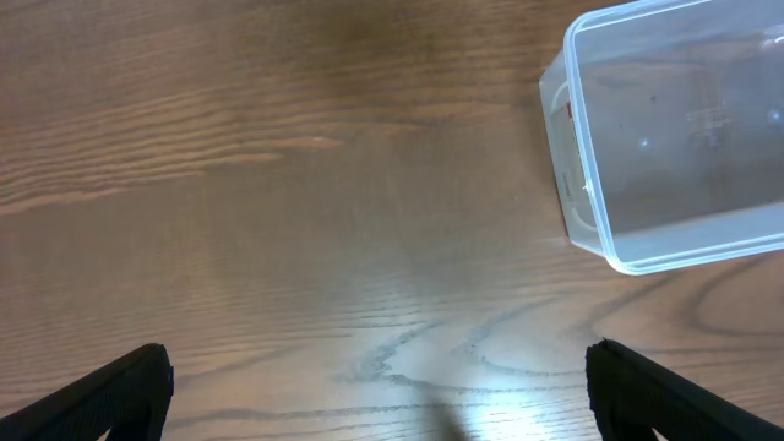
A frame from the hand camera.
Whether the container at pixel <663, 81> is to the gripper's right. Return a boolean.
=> true
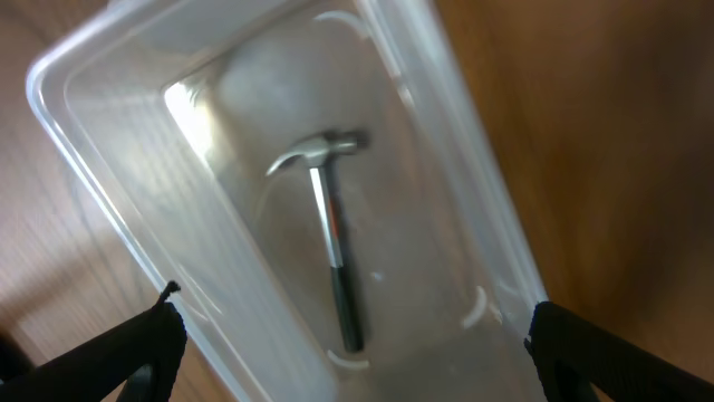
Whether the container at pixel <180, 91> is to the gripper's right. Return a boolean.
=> false
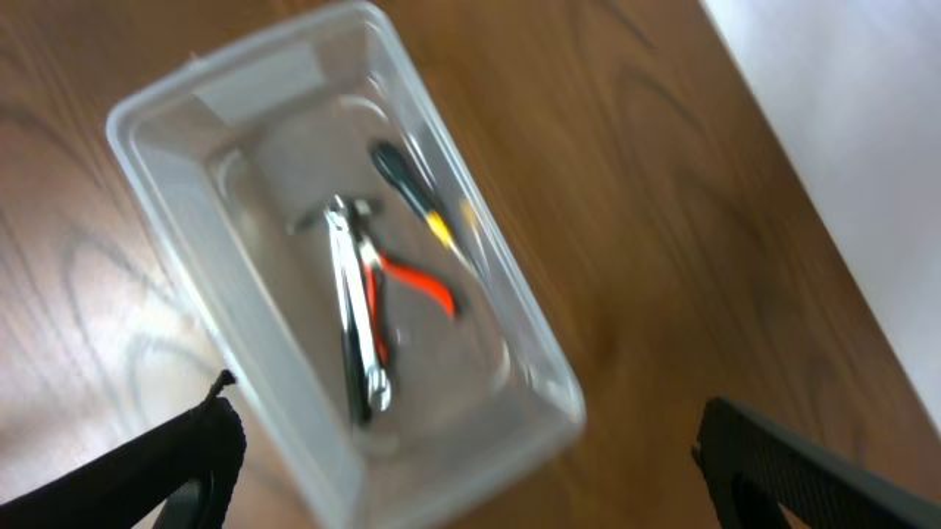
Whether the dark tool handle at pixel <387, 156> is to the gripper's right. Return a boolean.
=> false
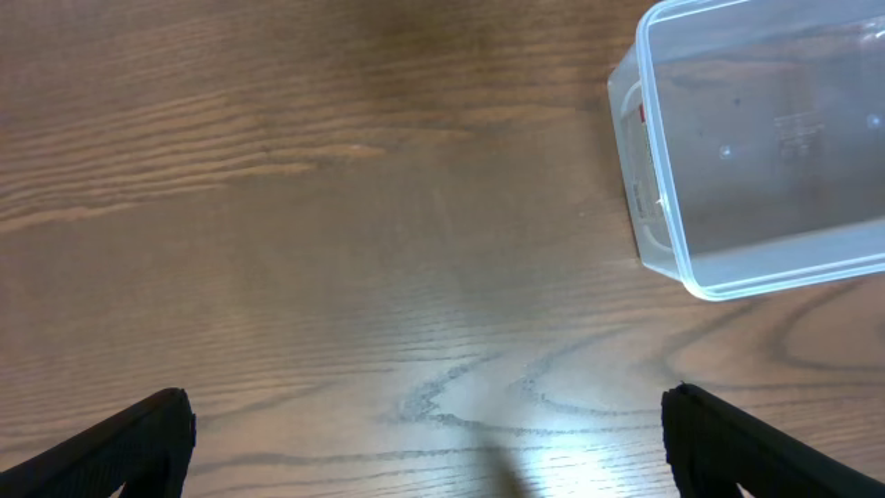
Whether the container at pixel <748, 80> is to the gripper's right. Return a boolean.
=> true
